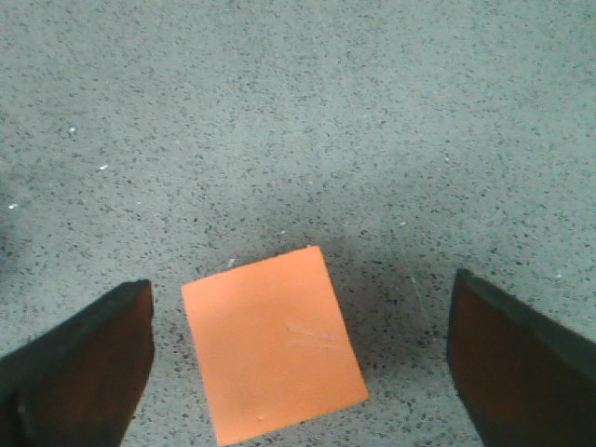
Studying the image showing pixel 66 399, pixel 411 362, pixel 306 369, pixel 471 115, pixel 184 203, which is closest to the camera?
pixel 66 399

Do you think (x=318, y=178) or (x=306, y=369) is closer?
(x=306, y=369)

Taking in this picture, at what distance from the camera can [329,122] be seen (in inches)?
11.20

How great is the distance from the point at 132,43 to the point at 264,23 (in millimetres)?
88

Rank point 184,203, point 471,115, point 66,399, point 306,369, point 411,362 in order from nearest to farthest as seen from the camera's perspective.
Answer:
1. point 66,399
2. point 306,369
3. point 411,362
4. point 184,203
5. point 471,115

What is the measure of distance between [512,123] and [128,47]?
0.25 metres

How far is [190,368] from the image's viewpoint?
23.0cm

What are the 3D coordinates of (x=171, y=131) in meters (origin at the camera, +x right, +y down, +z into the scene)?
(-0.078, -0.043, 0.280)

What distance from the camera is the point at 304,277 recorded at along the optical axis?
0.613 feet

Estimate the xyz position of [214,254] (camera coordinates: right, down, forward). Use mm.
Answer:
(-46, 29, 252)

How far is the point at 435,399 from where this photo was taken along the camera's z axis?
227 mm

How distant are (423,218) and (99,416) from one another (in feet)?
0.69

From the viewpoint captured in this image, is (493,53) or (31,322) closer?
(31,322)

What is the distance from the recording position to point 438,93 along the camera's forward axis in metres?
0.29

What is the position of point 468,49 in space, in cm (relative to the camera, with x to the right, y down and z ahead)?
(11.3, -10.2, 30.7)

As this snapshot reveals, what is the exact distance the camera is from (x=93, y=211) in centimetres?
26.0

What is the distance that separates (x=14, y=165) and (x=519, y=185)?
0.972 feet

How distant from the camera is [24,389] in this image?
0.205 ft

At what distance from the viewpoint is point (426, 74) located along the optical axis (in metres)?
0.30

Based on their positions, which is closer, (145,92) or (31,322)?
(31,322)

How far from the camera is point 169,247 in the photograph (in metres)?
0.25

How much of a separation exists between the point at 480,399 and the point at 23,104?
0.30 metres

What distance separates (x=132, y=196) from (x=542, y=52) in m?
0.28
